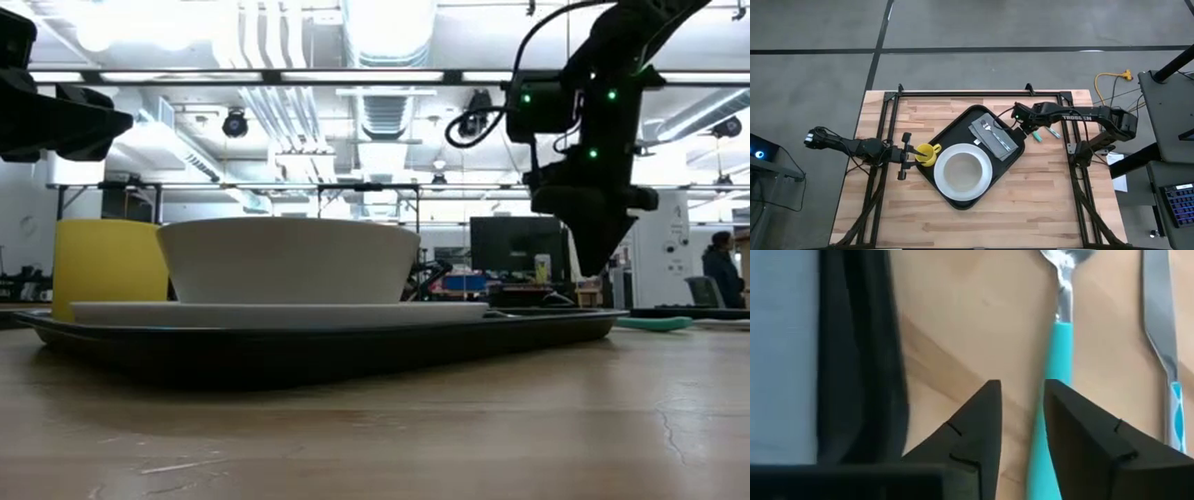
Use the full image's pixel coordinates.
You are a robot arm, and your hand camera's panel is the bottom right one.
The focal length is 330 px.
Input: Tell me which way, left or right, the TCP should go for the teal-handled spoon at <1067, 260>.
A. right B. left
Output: A
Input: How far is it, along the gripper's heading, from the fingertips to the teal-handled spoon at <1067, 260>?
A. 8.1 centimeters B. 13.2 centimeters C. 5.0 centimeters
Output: A
